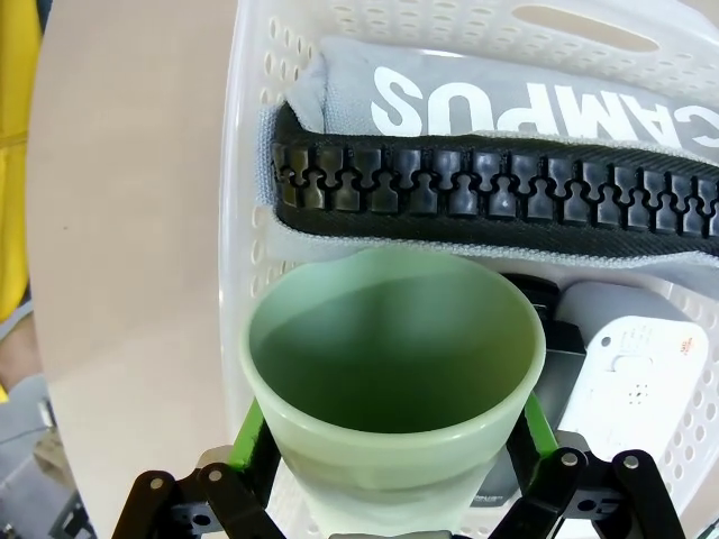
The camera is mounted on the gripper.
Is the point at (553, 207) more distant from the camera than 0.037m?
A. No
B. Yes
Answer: B
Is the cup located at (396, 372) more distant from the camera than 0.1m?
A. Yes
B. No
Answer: A
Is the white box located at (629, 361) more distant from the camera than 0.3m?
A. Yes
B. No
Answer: B
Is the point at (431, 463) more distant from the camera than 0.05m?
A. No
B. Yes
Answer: B
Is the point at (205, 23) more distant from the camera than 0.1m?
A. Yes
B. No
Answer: A
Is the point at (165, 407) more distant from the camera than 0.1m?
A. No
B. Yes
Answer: B
